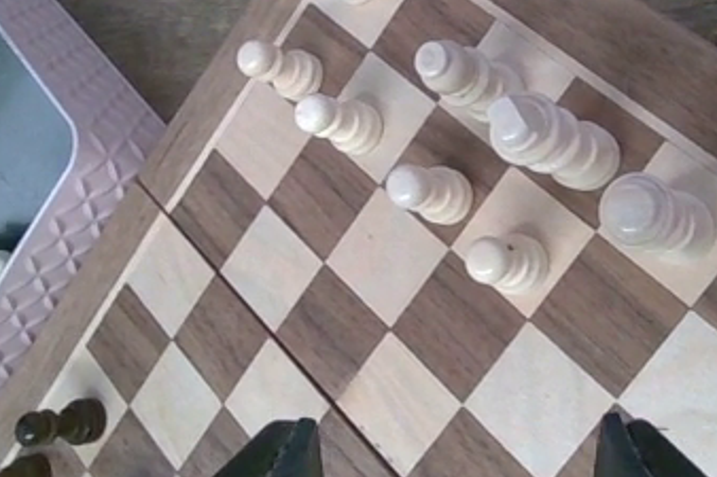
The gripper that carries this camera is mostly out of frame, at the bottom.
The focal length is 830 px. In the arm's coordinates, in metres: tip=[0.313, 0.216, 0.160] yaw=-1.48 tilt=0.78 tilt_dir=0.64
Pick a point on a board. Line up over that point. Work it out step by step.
Board: at (474, 393)
Spot straight below the gripper: (686, 404)
Error right in the picture ≈ -0.056 m
Error up in the picture ≈ 0.001 m
Picture right, in the arm's axes = (cos(yaw), sin(yaw)) = (cos(-1.48), sin(-1.48)) = (0.091, -0.996)
Picture up, in the arm's axes = (-sin(yaw), cos(yaw)) = (0.996, 0.091)
Move = error right × picture right + error up × picture up = -0.056 × (0.091, -0.996) + 0.001 × (0.996, 0.091) = (-0.004, 0.056) m
Goal = tip + move = (0.313, 0.216) + (-0.004, 0.056) = (0.309, 0.272) m
Distance to move = √((-0.004)² + 0.056²) = 0.056 m
Lined up before moving (within 0.02 m)? 0.056 ≥ 0.02, so no
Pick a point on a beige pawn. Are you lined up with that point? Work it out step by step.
Beige pawn: at (293, 71)
Spot straight below the gripper: (686, 404)
Error right in the picture ≈ -0.110 m
Error up in the picture ≈ 0.096 m
Picture right, in the arm's axes = (cos(yaw), sin(yaw)) = (cos(-1.48), sin(-1.48)) = (0.091, -0.996)
Picture up, in the arm's axes = (-sin(yaw), cos(yaw)) = (0.996, 0.091)
Move = error right × picture right + error up × picture up = -0.110 × (0.091, -0.996) + 0.096 × (0.996, 0.091) = (0.086, 0.118) m
Goal = tip + move = (0.313, 0.216) + (0.086, 0.118) = (0.399, 0.334) m
Distance to move = √(0.086² + 0.118²) = 0.146 m
Lined up (within 0.02 m)? 0.146 ≥ 0.02, so no
